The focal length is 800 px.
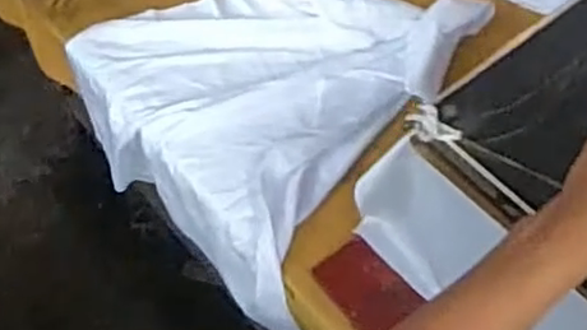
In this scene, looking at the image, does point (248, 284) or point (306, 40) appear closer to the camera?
point (248, 284)

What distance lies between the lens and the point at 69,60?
1074 mm

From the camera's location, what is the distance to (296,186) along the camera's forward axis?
917 mm

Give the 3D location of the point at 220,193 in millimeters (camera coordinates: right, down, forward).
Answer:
(-85, 33, 926)

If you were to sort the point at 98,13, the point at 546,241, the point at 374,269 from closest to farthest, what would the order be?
the point at 546,241
the point at 374,269
the point at 98,13

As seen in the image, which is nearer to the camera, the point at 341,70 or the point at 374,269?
the point at 374,269

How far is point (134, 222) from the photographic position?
1767 mm

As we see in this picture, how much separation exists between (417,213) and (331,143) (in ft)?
0.452

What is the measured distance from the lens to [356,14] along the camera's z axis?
3.426 ft

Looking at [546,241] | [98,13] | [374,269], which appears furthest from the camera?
[98,13]

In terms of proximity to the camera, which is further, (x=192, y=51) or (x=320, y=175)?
(x=192, y=51)

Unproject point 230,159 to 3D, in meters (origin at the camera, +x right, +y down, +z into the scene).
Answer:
(-0.074, -0.006, 0.936)

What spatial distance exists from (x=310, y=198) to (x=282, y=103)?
13.9 cm

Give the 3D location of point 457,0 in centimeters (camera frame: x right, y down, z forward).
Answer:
(20.9, -21.0, 103.0)

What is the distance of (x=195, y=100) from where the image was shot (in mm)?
1000

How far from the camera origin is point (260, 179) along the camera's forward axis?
911 millimetres

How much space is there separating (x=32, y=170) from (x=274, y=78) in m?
1.074

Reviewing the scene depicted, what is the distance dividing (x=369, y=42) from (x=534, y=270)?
616 mm

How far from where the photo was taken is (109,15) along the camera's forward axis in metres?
1.113

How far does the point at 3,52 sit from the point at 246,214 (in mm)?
1362

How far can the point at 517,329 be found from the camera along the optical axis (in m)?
0.444

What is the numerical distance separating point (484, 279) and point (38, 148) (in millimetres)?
1629

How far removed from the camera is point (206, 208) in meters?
0.935
